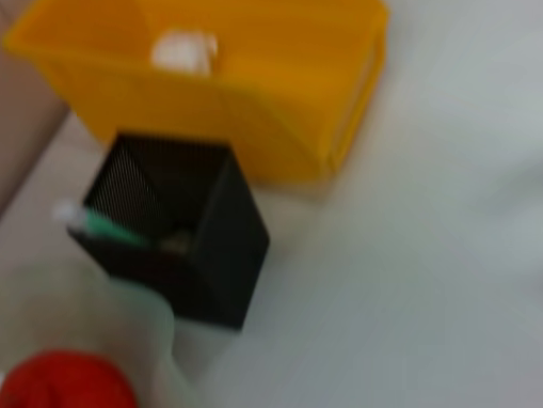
**Question:** Is the separation between the point at (412, 366) and the camera under 78 cm?
**Answer:** Yes

**Question:** Work out which of the point at (287, 280) and the point at (109, 130) is closer to the camera.
**Answer:** Going with the point at (287, 280).

**Question:** Which has the larger distance to the camera, the point at (399, 209) or the point at (444, 20)?
**Answer:** The point at (444, 20) is further.

**Question:** If I drew a straight line from the point at (287, 280) to the point at (444, 20), how long would it be? Roughly is fine.
**Answer:** Roughly 26 cm.

**Question:** How much distance separates the camera from the point at (451, 206)? Roughly is fine.
**Answer:** 44 cm or so.

